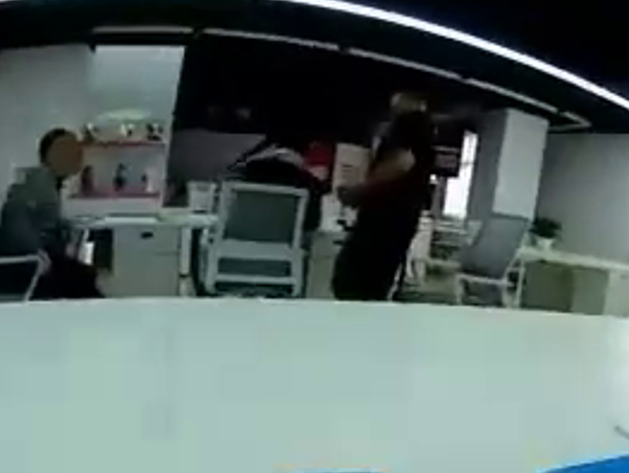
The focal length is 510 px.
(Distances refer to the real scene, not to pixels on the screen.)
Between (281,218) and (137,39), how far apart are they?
3.109m

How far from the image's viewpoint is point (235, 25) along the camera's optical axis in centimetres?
448.2

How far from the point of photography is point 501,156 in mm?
5456

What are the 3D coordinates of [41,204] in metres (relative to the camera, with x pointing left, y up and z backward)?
(1.262, 0.225, -2.102)

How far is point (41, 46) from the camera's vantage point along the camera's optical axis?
396.8cm

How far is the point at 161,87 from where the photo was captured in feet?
11.968

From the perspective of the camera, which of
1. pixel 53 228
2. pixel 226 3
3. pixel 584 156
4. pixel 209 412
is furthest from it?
pixel 584 156

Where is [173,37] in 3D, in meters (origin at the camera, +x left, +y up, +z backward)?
(1.415, 2.007, -4.553)

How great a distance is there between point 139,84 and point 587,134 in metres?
4.796

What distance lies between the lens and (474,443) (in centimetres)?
39.4

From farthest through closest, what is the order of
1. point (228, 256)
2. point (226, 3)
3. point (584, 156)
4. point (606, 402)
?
point (584, 156) → point (226, 3) → point (228, 256) → point (606, 402)

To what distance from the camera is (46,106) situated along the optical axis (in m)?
4.007

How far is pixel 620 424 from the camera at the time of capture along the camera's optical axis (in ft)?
1.472

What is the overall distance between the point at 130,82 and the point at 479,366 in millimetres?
3651

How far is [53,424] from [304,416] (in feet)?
0.757

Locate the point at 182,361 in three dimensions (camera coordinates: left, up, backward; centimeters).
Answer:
(15.4, -13.6, -55.3)

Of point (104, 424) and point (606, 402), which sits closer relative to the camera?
point (104, 424)

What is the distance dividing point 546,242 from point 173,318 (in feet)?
14.265

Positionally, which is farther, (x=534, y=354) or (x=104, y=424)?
(x=534, y=354)

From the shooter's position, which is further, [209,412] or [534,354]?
[534,354]

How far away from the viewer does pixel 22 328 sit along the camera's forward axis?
2.117 ft

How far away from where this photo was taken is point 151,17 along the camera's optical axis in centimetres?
422.9

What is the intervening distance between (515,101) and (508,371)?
5.556 metres
